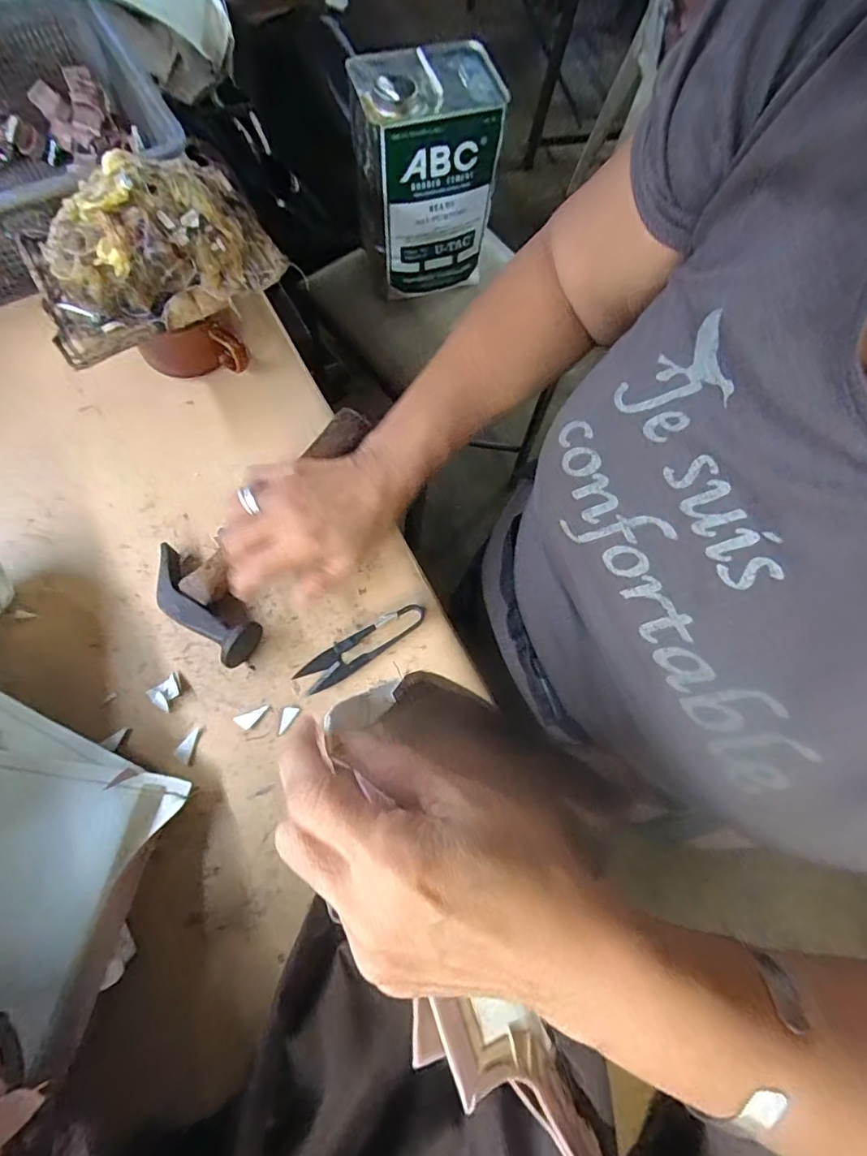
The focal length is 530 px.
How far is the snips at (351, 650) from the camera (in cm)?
37.5
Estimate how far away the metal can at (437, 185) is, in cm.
67.8
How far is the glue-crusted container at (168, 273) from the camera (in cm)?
35.7
